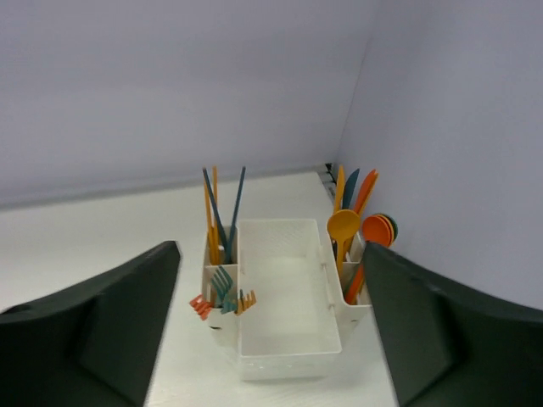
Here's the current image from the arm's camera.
How far is the thin teal utensil at pixel (351, 181) in front of your fingers, counting only the direction they point, in inches? Return JSON. -> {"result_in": 9.1}
Is the thin teal utensil at pixel (351, 181) to the gripper's left or to its right? Return JSON. -> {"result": "right"}
